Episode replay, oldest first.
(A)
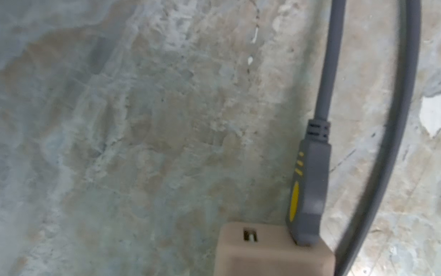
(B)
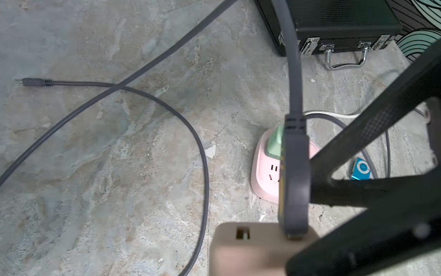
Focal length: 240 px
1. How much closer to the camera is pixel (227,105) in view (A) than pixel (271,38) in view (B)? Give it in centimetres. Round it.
38
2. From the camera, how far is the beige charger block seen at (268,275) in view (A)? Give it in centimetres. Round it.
7
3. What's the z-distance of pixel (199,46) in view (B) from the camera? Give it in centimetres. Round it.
43
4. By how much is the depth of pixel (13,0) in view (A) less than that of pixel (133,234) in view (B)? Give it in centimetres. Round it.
19
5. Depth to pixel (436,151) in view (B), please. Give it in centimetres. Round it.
8
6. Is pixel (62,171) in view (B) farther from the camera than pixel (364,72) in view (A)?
yes
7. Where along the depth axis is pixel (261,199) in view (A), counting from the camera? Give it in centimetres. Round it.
10
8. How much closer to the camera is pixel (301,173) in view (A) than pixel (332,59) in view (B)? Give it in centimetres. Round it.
40
